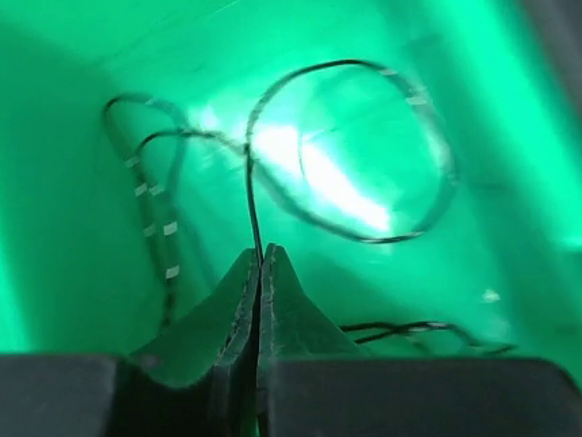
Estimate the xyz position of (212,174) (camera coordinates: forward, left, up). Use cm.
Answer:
(18.5, 2.7, 1.5)

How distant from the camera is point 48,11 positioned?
0.143m

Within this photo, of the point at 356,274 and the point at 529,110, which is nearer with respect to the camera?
the point at 529,110

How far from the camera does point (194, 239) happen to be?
186 mm

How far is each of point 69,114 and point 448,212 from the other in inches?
4.68

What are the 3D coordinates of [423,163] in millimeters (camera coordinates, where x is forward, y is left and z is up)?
(169, -42, 17)

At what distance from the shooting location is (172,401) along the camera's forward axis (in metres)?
0.043

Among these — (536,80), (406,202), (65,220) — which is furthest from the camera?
(406,202)

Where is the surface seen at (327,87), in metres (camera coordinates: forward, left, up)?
(0.176, -0.012, 0.044)

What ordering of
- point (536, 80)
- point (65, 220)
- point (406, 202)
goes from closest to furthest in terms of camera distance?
point (536, 80), point (65, 220), point (406, 202)

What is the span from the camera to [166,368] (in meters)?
0.071

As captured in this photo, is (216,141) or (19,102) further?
(216,141)

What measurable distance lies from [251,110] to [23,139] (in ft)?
0.246

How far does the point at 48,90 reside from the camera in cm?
14.9

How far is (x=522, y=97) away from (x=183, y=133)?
4.87 inches

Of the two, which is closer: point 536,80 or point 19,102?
point 536,80

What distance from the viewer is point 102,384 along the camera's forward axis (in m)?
0.033

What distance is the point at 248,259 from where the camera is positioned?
131mm

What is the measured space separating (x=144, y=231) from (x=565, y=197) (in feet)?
0.452

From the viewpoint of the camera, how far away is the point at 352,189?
0.174 m

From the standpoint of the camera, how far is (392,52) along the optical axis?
172 millimetres

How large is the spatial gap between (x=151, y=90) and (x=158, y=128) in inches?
0.55

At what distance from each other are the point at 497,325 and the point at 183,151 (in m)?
0.116
